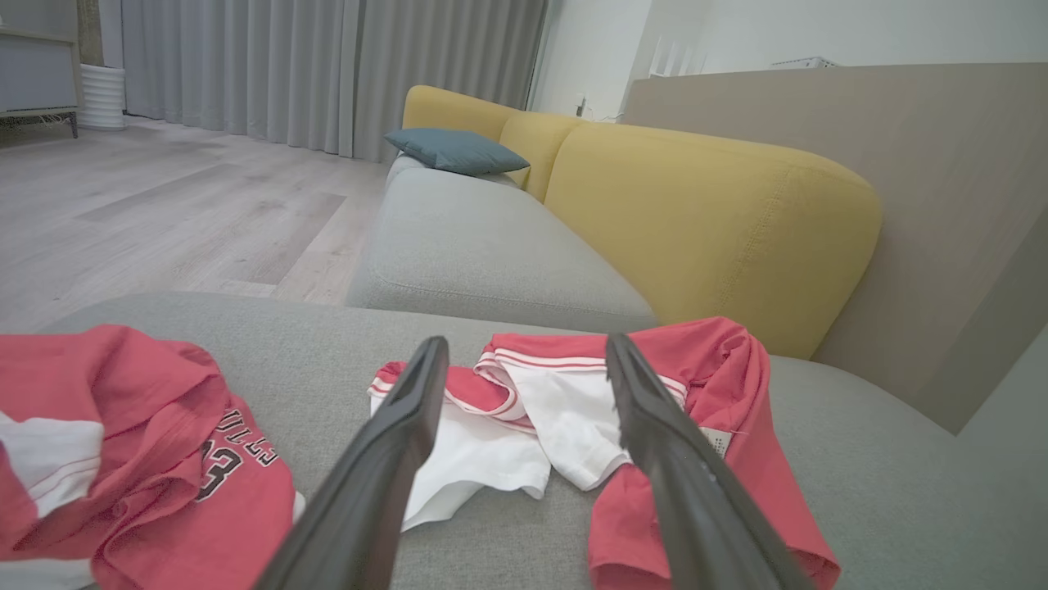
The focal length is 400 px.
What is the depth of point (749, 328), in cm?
72.7
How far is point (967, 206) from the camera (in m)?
0.62
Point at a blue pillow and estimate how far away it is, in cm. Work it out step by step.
Pixel: (454, 151)
Edges: (385, 136), (529, 166)
Size in pixels = sqrt((529 - 385)^2 + (166 - 136)^2) = 147 px
True size: about 65.1 cm
Distance from the camera = focal length * true size / size in pixels = 400 * 65.1 / 147 = 177.1 cm
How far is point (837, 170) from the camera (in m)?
0.67
